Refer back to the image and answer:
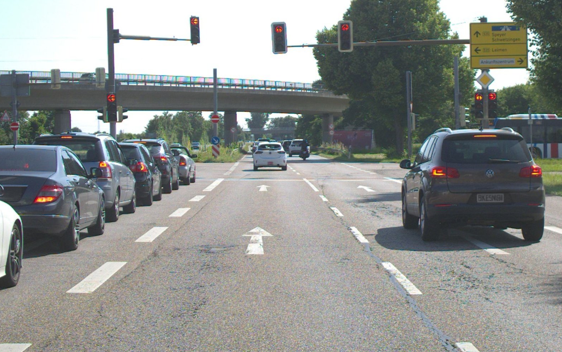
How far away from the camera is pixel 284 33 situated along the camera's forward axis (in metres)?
53.0

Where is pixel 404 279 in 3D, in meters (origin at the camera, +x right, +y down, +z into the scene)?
(1.32, 1.10, 13.12)

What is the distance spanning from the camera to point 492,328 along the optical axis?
9.78m

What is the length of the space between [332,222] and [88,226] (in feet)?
20.1

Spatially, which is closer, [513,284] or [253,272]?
[513,284]

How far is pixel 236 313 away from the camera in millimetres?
10581

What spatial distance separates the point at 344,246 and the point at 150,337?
815 centimetres

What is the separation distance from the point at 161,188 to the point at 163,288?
52.1ft

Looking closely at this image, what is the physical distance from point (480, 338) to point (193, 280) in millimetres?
4585

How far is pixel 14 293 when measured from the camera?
12.0 m

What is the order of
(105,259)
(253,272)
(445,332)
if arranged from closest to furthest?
(445,332) → (253,272) → (105,259)

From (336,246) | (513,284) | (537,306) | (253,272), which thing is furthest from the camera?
(336,246)

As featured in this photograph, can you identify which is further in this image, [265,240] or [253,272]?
[265,240]

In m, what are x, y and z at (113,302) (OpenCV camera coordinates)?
(-1.55, 1.16, 11.34)

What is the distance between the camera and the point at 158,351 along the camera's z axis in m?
8.80

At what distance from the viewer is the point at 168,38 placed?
50588 millimetres

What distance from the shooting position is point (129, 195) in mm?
22923

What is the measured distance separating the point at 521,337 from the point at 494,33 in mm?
44791

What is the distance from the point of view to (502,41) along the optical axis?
5287 cm

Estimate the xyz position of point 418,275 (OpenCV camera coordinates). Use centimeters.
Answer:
(153, 110, 1364)

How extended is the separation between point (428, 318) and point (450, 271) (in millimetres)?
3839

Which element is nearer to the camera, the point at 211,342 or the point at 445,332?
the point at 211,342

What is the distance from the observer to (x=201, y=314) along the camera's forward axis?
1059 centimetres
